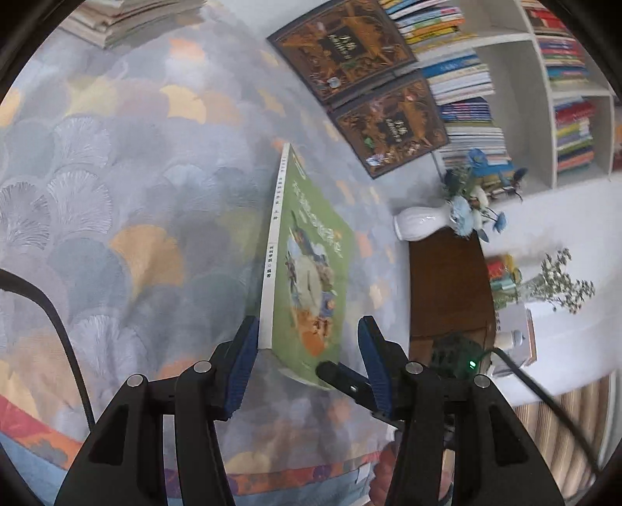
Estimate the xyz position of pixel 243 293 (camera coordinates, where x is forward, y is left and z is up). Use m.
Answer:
(0.185, 0.051, -0.026)

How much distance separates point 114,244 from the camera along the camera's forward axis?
110 millimetres

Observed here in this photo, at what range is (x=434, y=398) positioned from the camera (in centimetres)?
5.8

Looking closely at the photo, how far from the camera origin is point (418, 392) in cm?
6.2

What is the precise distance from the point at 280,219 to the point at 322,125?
29.8 cm

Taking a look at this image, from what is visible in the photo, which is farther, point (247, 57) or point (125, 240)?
point (247, 57)

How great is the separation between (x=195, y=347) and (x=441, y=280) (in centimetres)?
63.3

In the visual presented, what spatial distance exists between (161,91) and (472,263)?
2.392 feet

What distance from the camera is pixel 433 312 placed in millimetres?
560

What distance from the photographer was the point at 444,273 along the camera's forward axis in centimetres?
59.8

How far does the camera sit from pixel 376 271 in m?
0.413

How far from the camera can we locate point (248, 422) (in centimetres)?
15.5

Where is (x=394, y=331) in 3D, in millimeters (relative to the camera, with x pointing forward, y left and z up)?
(451, -176, -143)

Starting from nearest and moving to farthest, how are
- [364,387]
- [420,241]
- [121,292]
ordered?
[121,292] → [364,387] → [420,241]

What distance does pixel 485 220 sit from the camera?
20.60 inches

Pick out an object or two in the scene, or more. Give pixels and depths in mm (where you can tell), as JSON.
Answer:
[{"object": "white vase", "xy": [416, 228], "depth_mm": 582}, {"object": "white shelf", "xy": [517, 78]}]

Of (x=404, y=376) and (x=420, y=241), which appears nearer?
(x=404, y=376)

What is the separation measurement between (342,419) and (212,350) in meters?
0.199
